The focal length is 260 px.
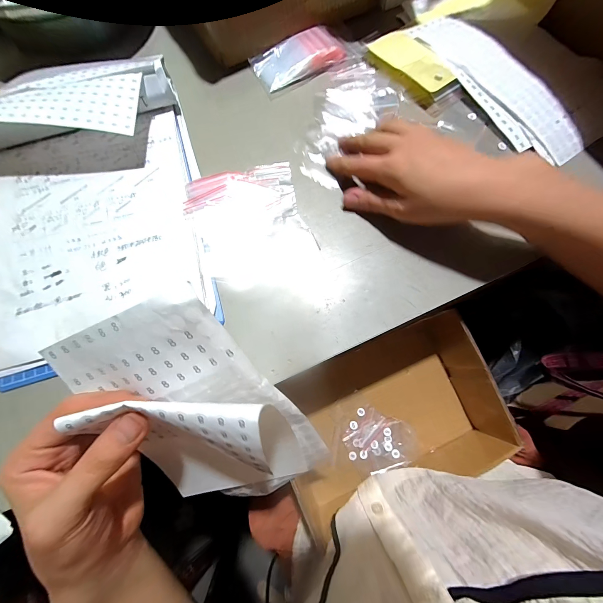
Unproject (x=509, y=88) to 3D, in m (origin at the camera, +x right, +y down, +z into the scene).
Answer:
(0.251, -0.256, 0.319)

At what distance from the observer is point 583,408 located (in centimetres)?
44.9

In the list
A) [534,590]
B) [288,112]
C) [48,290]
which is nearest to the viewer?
[534,590]

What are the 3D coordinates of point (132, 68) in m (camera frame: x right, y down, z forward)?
(-0.186, -0.257, 0.292)

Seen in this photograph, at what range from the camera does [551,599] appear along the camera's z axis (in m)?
0.150

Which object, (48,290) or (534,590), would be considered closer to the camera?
(534,590)

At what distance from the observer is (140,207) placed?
0.944 feet

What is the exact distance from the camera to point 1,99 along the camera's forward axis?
26.9 cm

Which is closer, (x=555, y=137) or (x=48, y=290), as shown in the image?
(x=48, y=290)

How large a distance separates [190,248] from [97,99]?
183 mm

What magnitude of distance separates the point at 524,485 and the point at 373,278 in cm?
22.6

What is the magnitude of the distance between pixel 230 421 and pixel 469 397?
337mm

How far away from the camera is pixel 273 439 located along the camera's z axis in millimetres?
228

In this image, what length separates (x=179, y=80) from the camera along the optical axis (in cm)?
35.4

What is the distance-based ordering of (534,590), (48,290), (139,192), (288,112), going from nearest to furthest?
(534,590) → (48,290) → (139,192) → (288,112)

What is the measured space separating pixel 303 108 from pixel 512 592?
0.476 metres

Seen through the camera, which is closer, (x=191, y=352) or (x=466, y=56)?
(x=191, y=352)

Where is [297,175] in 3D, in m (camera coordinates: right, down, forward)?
(-0.005, -0.145, 0.304)

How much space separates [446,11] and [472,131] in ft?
0.755

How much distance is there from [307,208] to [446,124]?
20.7 centimetres

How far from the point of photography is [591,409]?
0.439 m

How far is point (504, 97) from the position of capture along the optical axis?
0.318m

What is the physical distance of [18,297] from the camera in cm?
25.8
